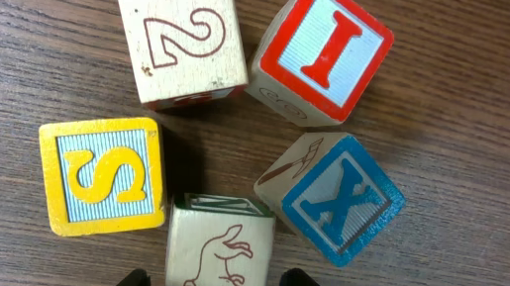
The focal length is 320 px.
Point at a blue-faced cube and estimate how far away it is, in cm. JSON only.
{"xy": [326, 188], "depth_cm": 9.2}
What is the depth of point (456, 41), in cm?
12.5
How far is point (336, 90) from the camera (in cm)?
8.9
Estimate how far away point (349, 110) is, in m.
0.090
